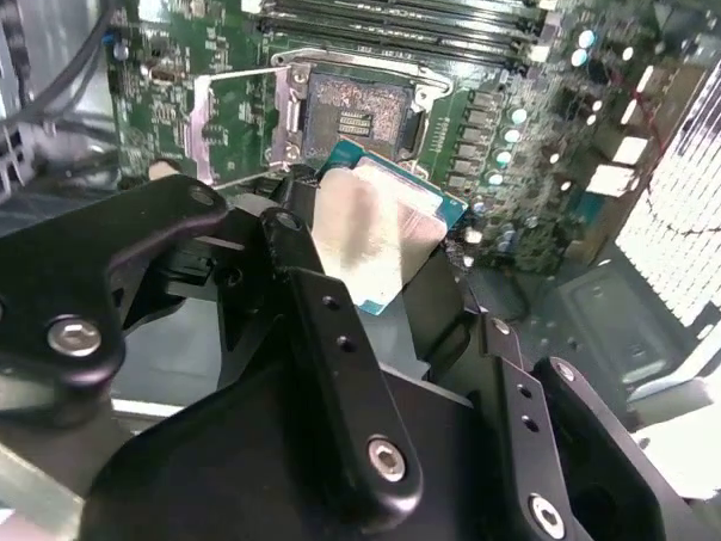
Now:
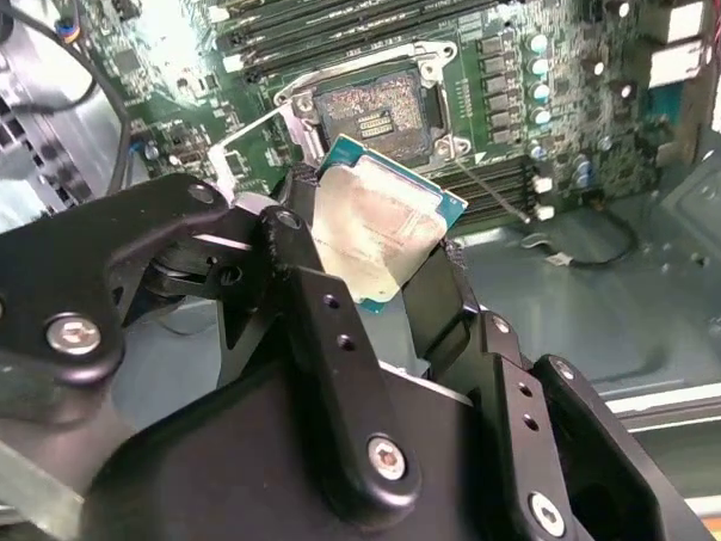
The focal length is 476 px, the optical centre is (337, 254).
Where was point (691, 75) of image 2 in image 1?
[617, 195]
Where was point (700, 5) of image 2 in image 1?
[644, 142]
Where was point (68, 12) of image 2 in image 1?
out of view
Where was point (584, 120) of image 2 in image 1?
[524, 195]
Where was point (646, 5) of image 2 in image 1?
[606, 124]
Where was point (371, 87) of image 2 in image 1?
[366, 88]
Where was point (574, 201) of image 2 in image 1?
[489, 261]
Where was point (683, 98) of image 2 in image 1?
[601, 210]
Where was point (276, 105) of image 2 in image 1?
[271, 64]
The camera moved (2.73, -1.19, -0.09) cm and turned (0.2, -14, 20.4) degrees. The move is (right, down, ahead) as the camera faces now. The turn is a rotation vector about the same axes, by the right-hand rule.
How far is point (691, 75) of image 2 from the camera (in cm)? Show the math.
Match in image 1: (617, 195)
Lens distortion: small
Corrected for the turn = (617, 195) rotated by (-0.2, 14, -20.4) degrees = (751, 50)
Shift in x = 751 - 691 = 60 px
Pixels from centre = 751 - 337 = 414 px
Depth = (focal length × move right - pixels from centre × move ahead) / shift = (476 × 2.73 - 414 × (-0.09)) / 60 = (1299.48 - (-37.26)) / 60 = 1336.74 / 60 = 22.3 cm
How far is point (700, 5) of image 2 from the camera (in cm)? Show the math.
Match in image 1: (644, 142)
Lens distortion: small
Corrected for the turn = (644, 142) rotated by (-0.2, 14, -20.4) degrees = (763, -23)
Shift in x = 763 - 700 = 63 px
Pixels from centre = 763 - 337 = 426 px
Depth = (focal length × move right - pixels from centre × move ahead) / shift = (476 × 2.73 - 426 × (-0.09)) / 63 = (1299.48 - (-38.34)) / 63 = 1337.82 / 63 = 21.2 cm
